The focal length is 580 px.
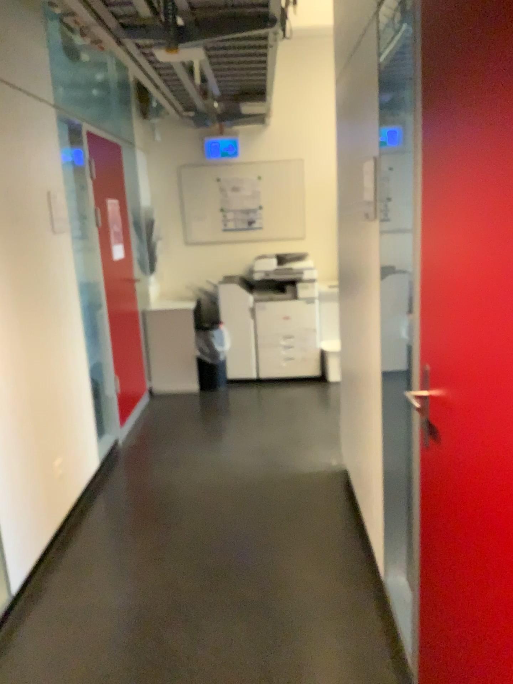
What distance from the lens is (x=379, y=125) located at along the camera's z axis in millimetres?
2021

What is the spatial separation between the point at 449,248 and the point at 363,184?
1262mm

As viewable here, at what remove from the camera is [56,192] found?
9.82ft

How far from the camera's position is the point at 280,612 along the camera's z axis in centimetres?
225

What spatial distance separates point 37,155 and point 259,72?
1.30 m

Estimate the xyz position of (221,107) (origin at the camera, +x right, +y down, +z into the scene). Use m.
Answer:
(-0.25, -1.67, 4.22)

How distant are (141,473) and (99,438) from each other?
430 mm

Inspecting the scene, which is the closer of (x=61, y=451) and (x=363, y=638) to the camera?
(x=363, y=638)

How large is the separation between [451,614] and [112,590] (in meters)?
1.55

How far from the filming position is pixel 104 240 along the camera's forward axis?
390 centimetres

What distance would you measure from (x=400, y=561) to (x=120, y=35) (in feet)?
8.15

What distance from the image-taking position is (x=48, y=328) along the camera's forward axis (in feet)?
9.25

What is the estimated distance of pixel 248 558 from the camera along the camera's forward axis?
261cm

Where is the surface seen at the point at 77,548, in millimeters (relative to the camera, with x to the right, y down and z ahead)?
(-855, 1025, 2764)

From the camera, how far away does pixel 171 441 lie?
4.03m

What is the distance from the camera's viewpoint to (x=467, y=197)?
1094mm

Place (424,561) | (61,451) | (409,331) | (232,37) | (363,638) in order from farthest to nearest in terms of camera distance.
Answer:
1. (61,451)
2. (232,37)
3. (363,638)
4. (409,331)
5. (424,561)

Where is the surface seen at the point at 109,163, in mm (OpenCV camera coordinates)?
(-1026, -1207, 4047)

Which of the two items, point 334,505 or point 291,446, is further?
point 291,446

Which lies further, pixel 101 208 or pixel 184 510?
pixel 101 208

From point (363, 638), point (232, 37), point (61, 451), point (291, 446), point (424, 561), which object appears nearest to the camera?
point (424, 561)

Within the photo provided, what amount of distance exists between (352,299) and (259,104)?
2066 mm

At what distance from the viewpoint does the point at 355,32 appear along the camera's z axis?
2.13m
